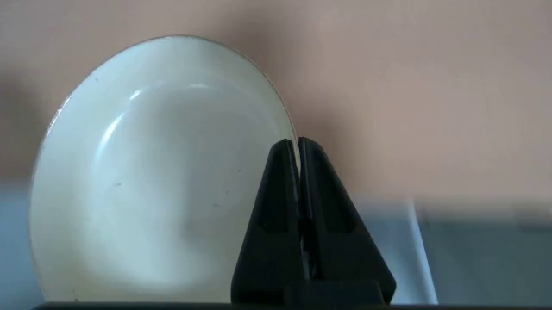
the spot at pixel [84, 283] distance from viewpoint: 15.1 centimeters
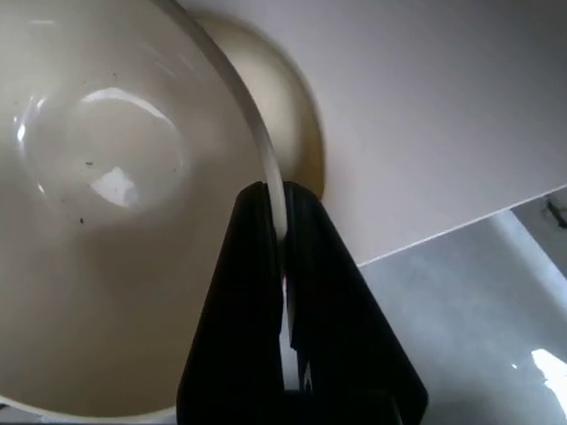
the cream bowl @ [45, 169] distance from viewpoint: 18.0 centimeters
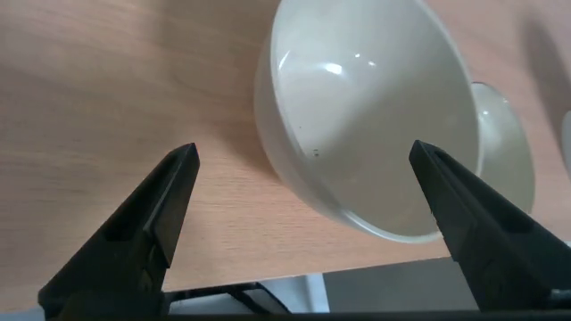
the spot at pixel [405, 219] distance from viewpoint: 15.7 centimeters
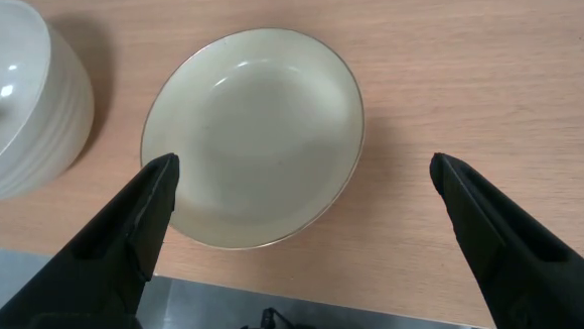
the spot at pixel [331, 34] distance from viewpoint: 26.9 centimeters
